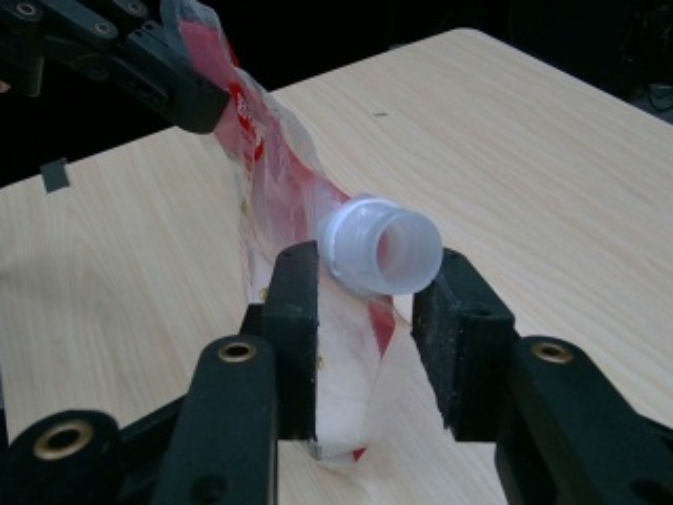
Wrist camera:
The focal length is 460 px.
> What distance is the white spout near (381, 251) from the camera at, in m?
0.082 meters.
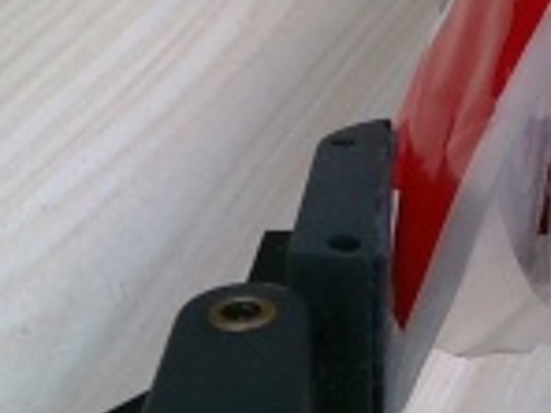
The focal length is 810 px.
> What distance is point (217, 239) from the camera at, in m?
0.241 meters.
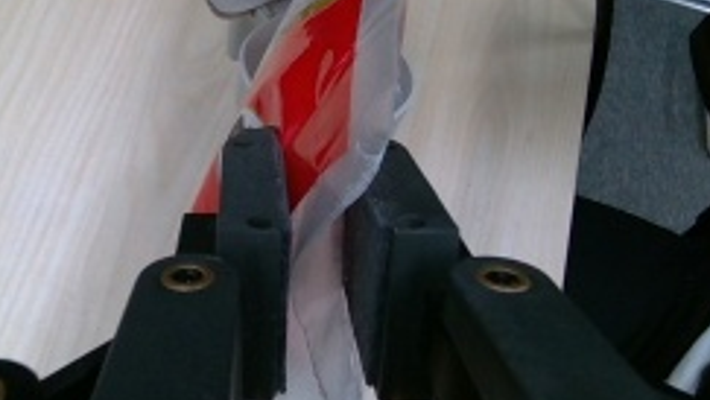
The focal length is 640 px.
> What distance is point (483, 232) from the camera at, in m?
0.397 meters.
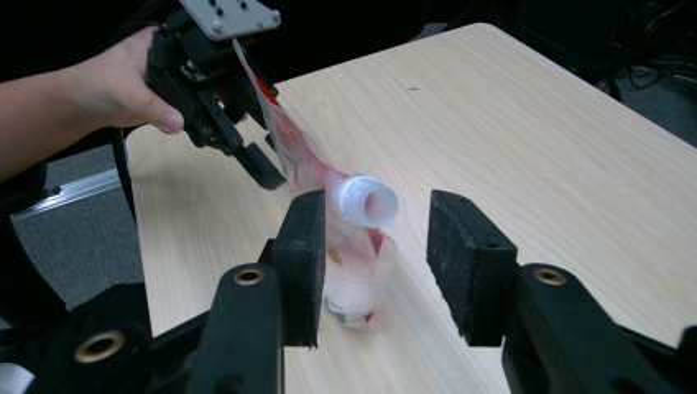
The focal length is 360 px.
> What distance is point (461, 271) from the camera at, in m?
0.080 meters.
